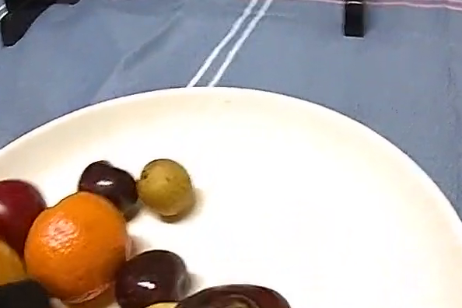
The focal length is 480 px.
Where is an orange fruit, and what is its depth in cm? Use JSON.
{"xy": [77, 239], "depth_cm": 17.8}
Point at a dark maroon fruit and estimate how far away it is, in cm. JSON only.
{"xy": [155, 275], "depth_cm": 17.8}
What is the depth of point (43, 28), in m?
0.436
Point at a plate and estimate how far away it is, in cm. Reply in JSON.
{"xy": [315, 208], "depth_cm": 21.6}
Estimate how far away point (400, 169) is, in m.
0.195
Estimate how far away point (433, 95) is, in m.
0.282
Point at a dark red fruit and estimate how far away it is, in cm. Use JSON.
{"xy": [17, 201], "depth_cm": 20.1}
